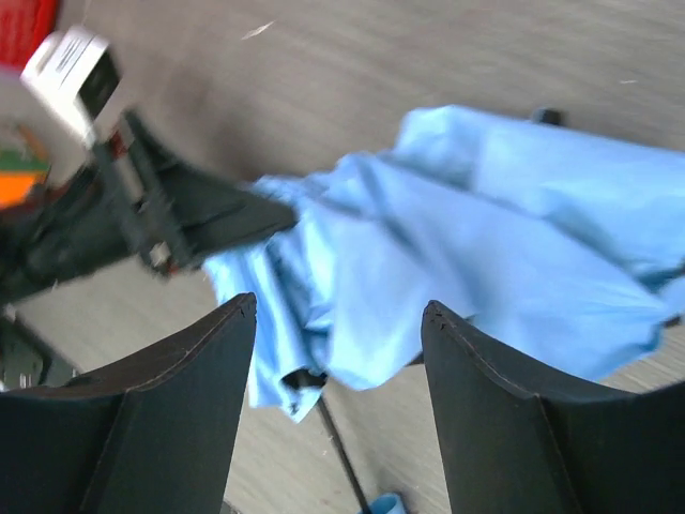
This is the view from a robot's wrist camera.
From where this photo was taken, how far away is the spot at 420,427? Reply in plain English. Answer: From the lens, the spot at 420,427 is about 31 centimetres away.
the depth at the spot at 508,217? Reply in plain English. Answer: The spot at 508,217 has a depth from the camera of 21 centimetres.
is the spot at 42,147 nearer to camera compared to the spot at 40,403 Answer: no
depth of the spot at 172,207
Reply in plain English. Answer: The picture puts the spot at 172,207 at a depth of 26 centimetres.
So how far away from us is the spot at 551,73 in this picture? Reply in plain English. Answer: The z-distance from the camera to the spot at 551,73 is 25 centimetres.
Distance of the spot at 508,217 relative to the spot at 551,73? Reply in plain English. Answer: The vector from the spot at 551,73 to the spot at 508,217 has a length of 11 centimetres.
What is the distance between the camera and the spot at 165,471? Reply in plain English. Answer: The z-distance from the camera to the spot at 165,471 is 8 centimetres.
Find the distance between the spot at 420,427 and the spot at 42,147. Reply in plain English. Answer: Between the spot at 420,427 and the spot at 42,147, the distance is 45 centimetres.
